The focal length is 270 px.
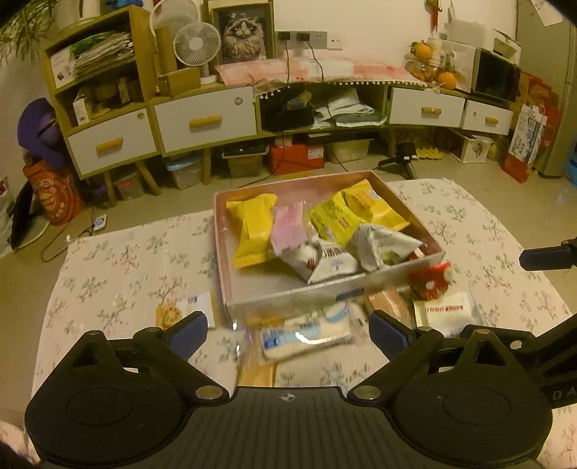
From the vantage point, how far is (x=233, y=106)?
854 millimetres

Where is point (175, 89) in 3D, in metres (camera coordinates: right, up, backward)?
(-0.393, 0.554, -0.751)

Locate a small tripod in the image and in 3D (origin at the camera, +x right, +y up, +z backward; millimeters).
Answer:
[406,155], at (491, 393, -1005)

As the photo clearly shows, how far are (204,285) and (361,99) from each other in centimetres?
108.1

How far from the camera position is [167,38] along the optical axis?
687mm

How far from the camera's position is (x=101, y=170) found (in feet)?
2.807

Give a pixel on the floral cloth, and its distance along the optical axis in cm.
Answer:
[119, 274], 32.9 cm

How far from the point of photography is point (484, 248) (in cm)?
34.0

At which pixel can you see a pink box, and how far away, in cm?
[415, 224], 32.5 cm

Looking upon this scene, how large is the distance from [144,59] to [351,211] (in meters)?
0.903

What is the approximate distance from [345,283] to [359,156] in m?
1.063

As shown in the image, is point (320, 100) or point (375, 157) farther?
point (375, 157)

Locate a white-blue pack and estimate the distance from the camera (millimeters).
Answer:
(307, 334), 236 millimeters

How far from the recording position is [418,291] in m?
0.269

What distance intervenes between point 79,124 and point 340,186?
3.302ft

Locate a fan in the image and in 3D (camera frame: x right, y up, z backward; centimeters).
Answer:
(197, 45), at (-34.2, 75.6, -74.3)

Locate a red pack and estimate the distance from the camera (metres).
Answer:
(429, 280), 0.254 metres

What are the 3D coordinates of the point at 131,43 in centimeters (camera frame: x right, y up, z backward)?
(-52.3, 68.5, -57.8)

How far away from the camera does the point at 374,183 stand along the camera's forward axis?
1.325 feet

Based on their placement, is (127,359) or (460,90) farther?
(460,90)

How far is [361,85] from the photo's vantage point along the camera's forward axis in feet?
3.255

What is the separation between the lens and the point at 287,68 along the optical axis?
0.833 m

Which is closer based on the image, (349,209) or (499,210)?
(349,209)
